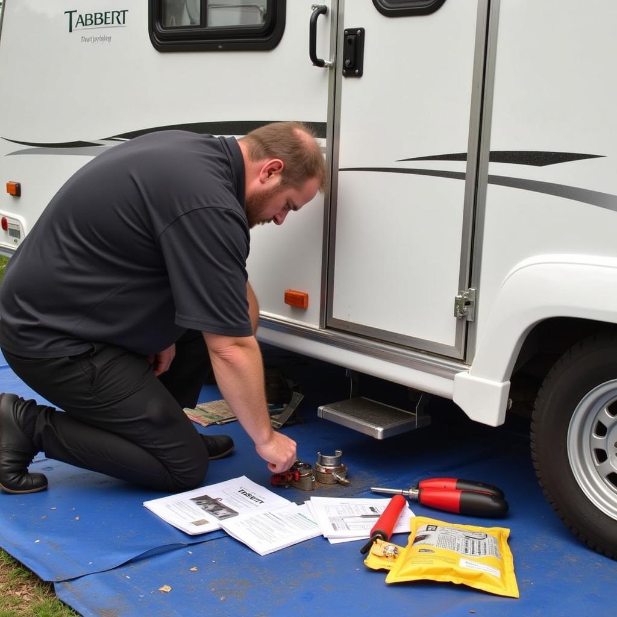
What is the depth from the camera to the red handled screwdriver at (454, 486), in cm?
303.9
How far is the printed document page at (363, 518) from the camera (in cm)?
295.5
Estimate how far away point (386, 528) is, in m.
2.80
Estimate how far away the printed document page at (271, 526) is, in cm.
284.8
